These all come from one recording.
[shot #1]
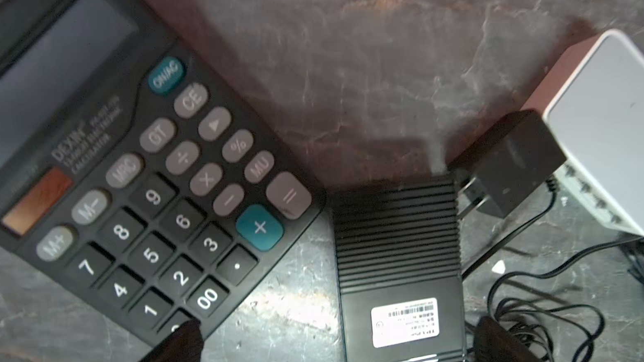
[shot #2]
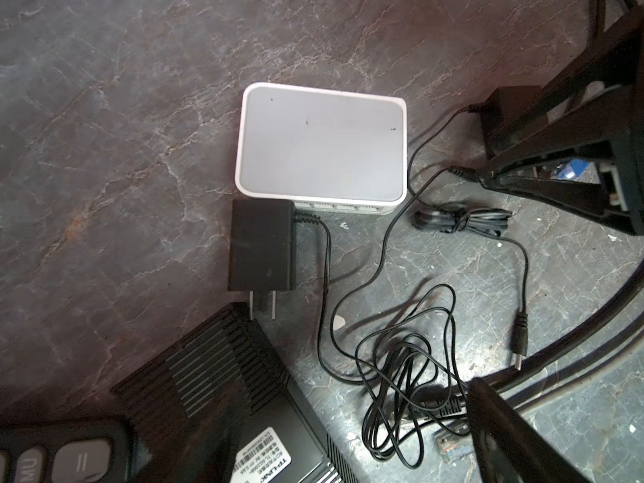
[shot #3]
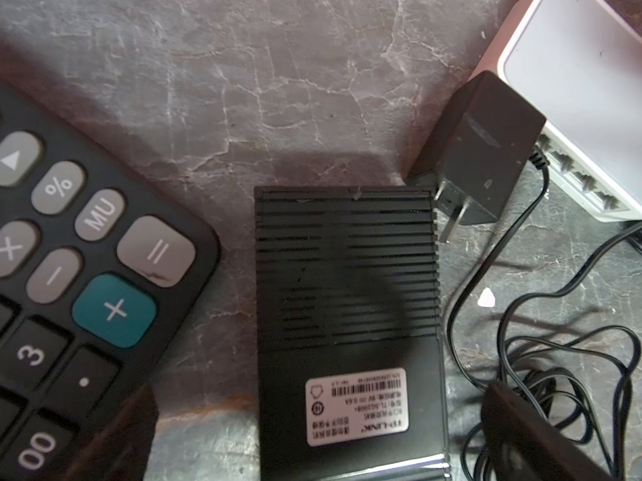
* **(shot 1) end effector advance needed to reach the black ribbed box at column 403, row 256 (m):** 0.05
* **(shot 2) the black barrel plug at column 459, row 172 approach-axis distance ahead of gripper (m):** 0.14
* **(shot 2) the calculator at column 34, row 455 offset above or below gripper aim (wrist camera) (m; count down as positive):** 0.06
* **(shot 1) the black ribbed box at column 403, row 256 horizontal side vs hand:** right
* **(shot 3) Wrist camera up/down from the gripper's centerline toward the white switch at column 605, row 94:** up
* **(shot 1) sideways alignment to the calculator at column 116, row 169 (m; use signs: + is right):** -0.10
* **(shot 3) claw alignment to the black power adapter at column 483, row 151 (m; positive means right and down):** [0.07, -0.05]
